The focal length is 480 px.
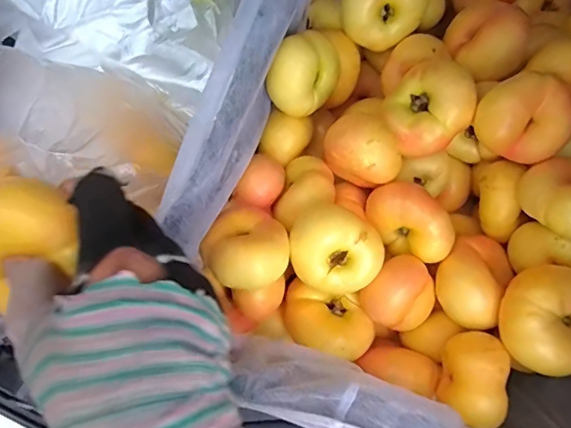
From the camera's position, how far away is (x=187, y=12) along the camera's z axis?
1.815ft

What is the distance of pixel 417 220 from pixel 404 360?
4.65 inches

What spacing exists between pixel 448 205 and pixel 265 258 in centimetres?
21.3

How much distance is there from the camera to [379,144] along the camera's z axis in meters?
0.359

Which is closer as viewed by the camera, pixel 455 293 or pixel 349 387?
pixel 349 387

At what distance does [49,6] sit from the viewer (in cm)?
52.2

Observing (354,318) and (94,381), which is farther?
(354,318)

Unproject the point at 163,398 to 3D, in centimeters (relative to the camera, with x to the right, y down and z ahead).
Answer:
(-4.6, 7.0, 18.2)

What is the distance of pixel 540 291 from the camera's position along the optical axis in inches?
13.45

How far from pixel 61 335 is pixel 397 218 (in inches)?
10.28

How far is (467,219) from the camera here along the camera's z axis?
1.511 ft

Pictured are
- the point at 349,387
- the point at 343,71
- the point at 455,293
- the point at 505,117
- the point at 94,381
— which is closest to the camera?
the point at 94,381

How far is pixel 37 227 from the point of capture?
0.728 feet

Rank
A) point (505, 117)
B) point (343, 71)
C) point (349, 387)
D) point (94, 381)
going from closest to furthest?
point (94, 381) < point (349, 387) < point (505, 117) < point (343, 71)

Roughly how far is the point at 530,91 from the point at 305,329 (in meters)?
0.243

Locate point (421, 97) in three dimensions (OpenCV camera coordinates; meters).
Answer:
(0.108, -0.093, 0.381)

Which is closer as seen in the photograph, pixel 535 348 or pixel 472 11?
pixel 535 348

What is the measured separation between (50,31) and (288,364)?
0.455m

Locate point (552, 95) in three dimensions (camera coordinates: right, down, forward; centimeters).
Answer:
(19.0, -8.5, 34.2)

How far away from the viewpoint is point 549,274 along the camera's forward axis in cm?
34.7

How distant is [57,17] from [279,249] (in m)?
0.390

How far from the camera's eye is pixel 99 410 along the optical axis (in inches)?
6.90

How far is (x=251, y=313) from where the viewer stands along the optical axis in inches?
14.78
